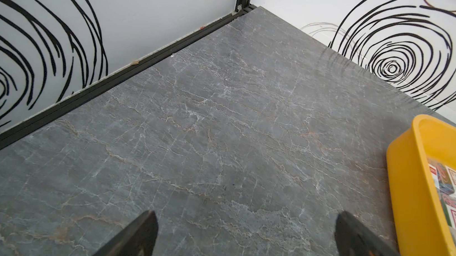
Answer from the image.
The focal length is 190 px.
Laterally, the yellow box at pixel [427, 247] lies away from the gripper tips by 0.181 meters right.
The yellow box at pixel [427, 247] is at a depth of 0.187 meters.
Looking through the wrist camera, the vertical separation between the gripper's forward line and the yellow box at pixel [427, 247] is 0.111 meters down.
